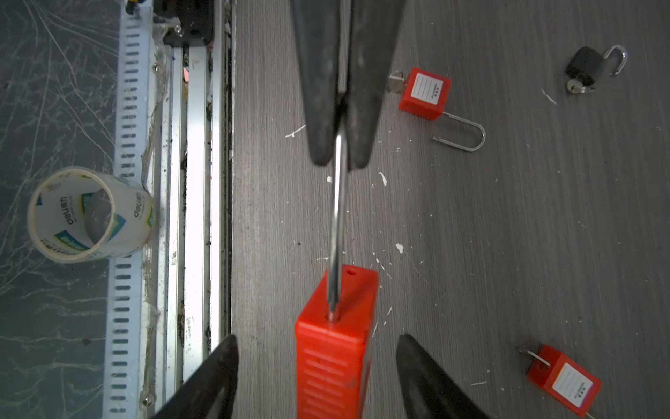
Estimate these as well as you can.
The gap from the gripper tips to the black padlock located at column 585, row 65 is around 398 millimetres.
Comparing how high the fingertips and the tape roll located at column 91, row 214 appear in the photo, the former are lower.
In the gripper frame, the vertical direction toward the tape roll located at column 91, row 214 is down.
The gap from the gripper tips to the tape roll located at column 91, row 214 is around 321 millimetres.
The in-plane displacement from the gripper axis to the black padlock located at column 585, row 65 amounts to 301 millimetres to the right and 106 millimetres up.
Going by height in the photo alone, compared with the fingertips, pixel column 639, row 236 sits higher.
